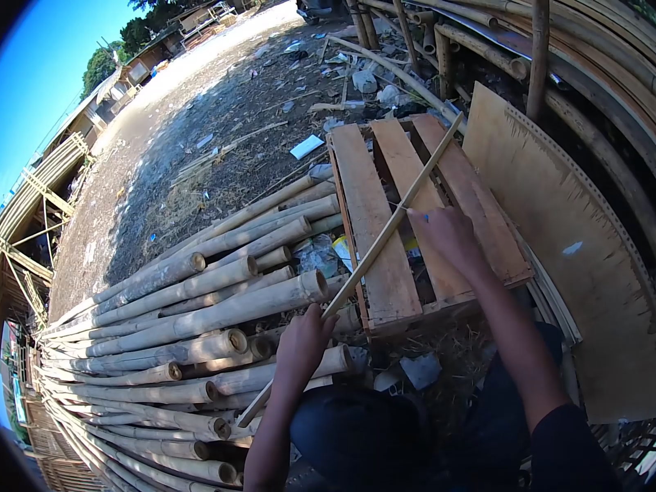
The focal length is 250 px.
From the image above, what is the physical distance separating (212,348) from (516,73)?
124.4 cm

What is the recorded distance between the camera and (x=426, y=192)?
20.89 inches

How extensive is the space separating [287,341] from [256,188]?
116.8 centimetres

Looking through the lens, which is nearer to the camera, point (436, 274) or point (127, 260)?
point (436, 274)

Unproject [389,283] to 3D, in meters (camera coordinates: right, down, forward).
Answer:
(0.109, 0.067, 0.434)

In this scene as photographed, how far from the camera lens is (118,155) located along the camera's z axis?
13.508ft

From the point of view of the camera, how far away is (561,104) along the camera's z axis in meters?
0.38

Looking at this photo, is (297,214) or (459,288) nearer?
(459,288)

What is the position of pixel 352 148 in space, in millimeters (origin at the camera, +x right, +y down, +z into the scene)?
(63, -259, 633)

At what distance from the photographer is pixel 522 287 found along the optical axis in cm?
59.2

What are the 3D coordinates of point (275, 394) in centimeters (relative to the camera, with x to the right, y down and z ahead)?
(-8.1, 22.1, 32.4)

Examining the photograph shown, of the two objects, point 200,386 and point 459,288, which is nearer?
point 459,288

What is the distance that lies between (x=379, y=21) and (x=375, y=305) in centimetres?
273.7

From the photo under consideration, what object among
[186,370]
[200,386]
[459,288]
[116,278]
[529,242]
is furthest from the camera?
[116,278]

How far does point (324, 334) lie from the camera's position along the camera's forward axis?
14.60 inches

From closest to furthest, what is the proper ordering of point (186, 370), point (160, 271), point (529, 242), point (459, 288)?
point (459, 288) < point (529, 242) < point (186, 370) < point (160, 271)

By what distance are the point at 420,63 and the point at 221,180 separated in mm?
1538

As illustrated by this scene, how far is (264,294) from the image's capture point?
0.66m

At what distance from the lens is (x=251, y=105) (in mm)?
2062

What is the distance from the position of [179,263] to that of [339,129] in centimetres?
90.6

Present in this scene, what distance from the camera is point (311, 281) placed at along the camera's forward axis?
615mm

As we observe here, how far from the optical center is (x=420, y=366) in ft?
2.09

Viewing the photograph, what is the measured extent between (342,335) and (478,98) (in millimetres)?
975
